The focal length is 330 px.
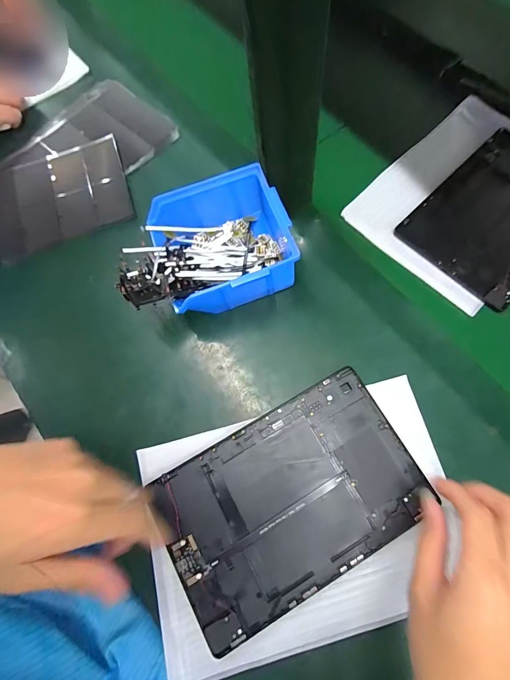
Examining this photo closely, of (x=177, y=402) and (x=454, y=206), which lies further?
(x=454, y=206)

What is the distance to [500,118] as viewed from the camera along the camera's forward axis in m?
0.438

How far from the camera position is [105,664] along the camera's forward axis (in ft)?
0.947

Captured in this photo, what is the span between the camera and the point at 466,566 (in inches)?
7.45

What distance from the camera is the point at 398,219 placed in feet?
1.311

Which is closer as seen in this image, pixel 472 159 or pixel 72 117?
pixel 472 159

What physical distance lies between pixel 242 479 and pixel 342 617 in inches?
5.64

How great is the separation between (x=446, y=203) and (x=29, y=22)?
0.642 m

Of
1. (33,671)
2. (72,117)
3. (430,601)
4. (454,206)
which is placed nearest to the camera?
(430,601)

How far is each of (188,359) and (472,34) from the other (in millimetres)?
857

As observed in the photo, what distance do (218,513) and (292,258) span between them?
252 millimetres

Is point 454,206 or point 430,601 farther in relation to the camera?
point 454,206

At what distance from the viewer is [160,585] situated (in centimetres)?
29.2

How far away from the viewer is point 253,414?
34.1 centimetres

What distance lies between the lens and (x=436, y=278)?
37.4cm

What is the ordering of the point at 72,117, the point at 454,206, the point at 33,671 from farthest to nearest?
1. the point at 72,117
2. the point at 454,206
3. the point at 33,671

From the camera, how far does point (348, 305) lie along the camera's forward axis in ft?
1.199

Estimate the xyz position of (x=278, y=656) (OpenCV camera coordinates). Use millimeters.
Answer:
(21, 269, 268)

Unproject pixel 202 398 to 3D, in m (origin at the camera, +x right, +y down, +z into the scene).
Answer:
(-0.053, 0.064, 0.353)

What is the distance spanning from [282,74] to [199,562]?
422 mm

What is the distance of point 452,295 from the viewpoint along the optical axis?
0.364 metres

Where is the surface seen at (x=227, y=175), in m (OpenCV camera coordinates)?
(-0.026, -0.170, 0.362)

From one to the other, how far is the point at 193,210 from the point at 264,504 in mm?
317
